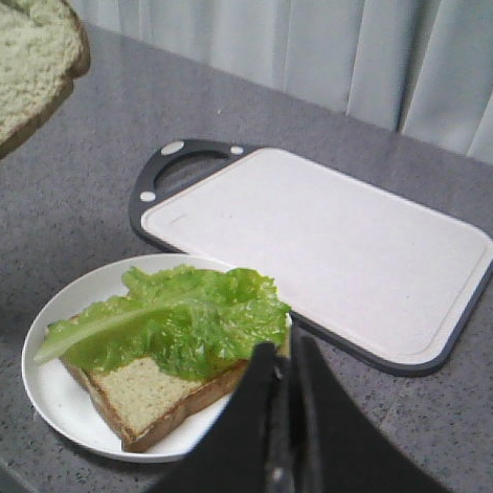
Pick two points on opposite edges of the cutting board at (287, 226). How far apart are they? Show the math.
Real size ≈ 36.3 cm
Opposite edges: (152, 158), (466, 317)
Size in the image = √((466 - 152)² + (317 - 158)²) = 352 px
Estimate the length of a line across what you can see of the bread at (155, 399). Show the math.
Real size ≈ 5.0 cm
Opposite edges: (154, 361), (157, 440)
Size in the image = √((157 - 154)² + (440 - 361)²) = 79 px
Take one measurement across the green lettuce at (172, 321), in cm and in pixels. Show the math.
Real size ≈ 14.0 cm
Opposite edges: (76, 316), (287, 327)
Size in the image = √((287 - 76)² + (327 - 316)²) = 211 px
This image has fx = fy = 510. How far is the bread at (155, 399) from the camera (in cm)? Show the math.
Distance from the camera = focal length × real size / size in the image = 510 × 5.0 / 79 = 32.3 cm
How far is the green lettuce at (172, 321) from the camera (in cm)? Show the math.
Distance from the camera = focal length × real size / size in the image = 510 × 14.0 / 211 = 33.8 cm
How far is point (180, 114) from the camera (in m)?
0.724
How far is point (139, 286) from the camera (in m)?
0.371
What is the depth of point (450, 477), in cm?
32.3
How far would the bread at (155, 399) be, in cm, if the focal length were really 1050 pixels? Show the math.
Distance from the camera = focal length × real size / size in the image = 1050 × 5.0 / 79 = 66.5 cm
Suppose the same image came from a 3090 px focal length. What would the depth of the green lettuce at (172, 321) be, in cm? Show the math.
Distance from the camera = focal length × real size / size in the image = 3090 × 14.0 / 211 = 205.0 cm
